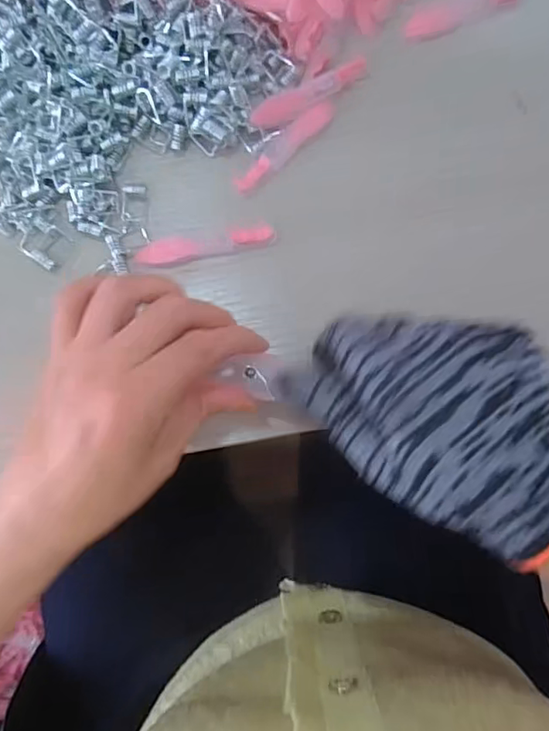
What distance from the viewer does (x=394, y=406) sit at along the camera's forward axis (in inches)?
8.67

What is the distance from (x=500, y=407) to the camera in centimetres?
21.6

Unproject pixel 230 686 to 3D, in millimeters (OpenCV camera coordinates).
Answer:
(-25, 184, 311)

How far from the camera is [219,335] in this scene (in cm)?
24.2

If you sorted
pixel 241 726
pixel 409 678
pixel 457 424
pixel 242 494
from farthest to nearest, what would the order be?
1. pixel 242 494
2. pixel 409 678
3. pixel 241 726
4. pixel 457 424

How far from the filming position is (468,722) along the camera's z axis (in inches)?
8.67

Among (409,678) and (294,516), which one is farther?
(294,516)

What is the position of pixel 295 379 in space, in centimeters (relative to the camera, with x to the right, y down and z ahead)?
(0.9, 0.6, 23.7)

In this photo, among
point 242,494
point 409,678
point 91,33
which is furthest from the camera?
point 242,494

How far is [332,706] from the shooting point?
241 mm

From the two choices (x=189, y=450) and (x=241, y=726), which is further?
(x=189, y=450)

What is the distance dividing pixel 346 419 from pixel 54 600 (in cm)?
40.1

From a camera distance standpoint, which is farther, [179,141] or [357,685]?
[179,141]

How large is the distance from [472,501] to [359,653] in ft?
0.44

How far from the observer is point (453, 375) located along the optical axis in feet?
0.71

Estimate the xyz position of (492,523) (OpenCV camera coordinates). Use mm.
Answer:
(89, 64, 222)

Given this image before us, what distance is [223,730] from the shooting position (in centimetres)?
23.8

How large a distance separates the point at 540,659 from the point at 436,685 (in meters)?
0.24

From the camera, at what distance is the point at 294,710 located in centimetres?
23.8

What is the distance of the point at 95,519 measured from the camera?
0.24 metres

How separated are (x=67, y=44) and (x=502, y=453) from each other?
31.6 cm

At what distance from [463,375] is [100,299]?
6.23 inches

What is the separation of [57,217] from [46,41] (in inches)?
3.98
